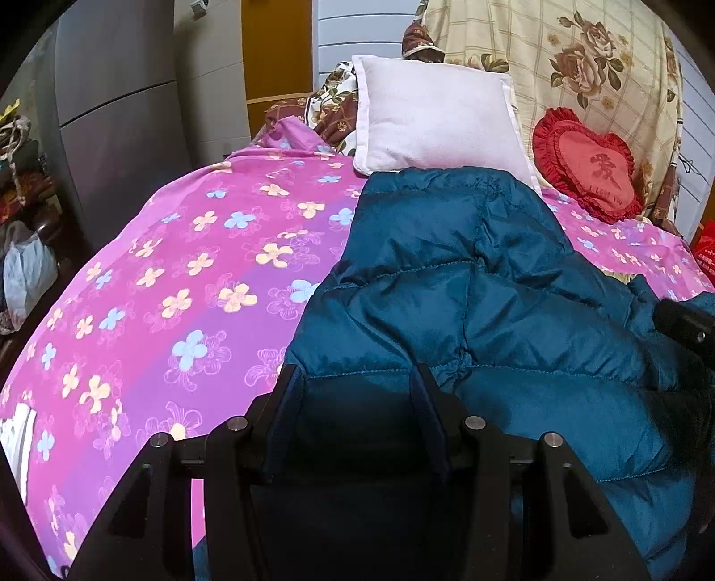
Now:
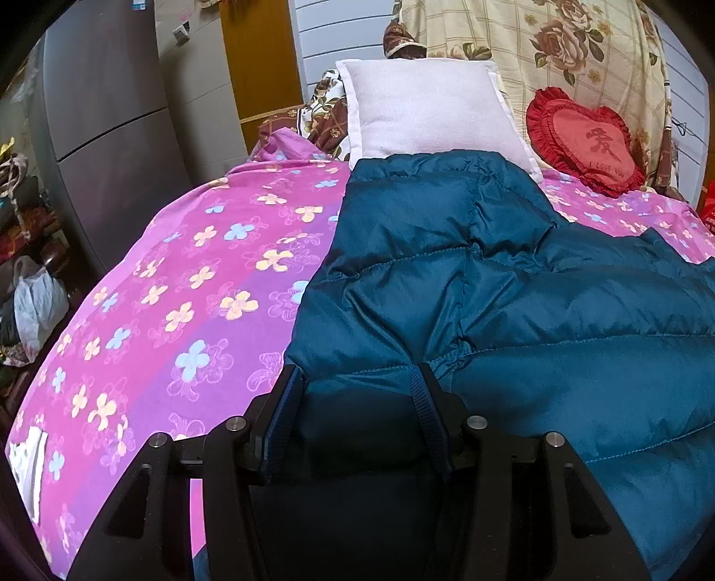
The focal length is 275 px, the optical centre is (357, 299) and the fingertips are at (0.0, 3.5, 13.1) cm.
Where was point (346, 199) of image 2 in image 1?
[359, 210]
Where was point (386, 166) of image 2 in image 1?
[399, 180]
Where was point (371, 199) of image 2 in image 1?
[382, 211]
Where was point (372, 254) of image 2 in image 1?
[381, 266]
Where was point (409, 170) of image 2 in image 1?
[420, 184]
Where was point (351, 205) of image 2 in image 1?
[364, 217]
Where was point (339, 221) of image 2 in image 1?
[351, 231]
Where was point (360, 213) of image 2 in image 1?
[372, 225]
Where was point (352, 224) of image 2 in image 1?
[363, 235]
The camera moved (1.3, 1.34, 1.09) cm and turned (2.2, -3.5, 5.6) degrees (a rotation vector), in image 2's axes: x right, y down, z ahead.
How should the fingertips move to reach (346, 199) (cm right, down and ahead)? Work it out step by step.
In image 1: (359, 210)
Lens distortion: small
With the camera's turn undone = (359, 210) rotated by (-2.2, 3.5, -5.6) degrees = (368, 221)
Parallax in x = 368 - 346 = 22 px
Pixels from centre = 368 - 357 = 11 px
Depth = (focal length * move right - pixels from centre * move ahead) / parallax = (275 * 1.3 - 11 * 1.09) / 22 = (357.5 - 11.99) / 22 = 345.51 / 22 = 15.7 cm
Right of the camera ~ -0.7 cm
Down from the camera ~ -6.0 cm
From the fingertips = (right, down, depth) - fingertips = (-0.7, -6.0, 15.7) - (0.0, 3.5, 13.1) = (-0.7, -9.5, 2.6) cm
Between the fingers? no
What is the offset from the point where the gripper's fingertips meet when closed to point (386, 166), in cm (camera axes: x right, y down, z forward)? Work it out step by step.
In image 1: (399, 180)
Lens distortion: too large to triangulate
Depth by eye ~ 15.8 cm
Right of the camera ~ 1.8 cm
Down from the camera ~ -8.4 cm
From the fingertips = (right, down, depth) - fingertips = (1.8, -8.4, 15.8) - (0.0, 3.5, 13.1) = (1.8, -11.9, 2.7) cm
Between the fingers? no
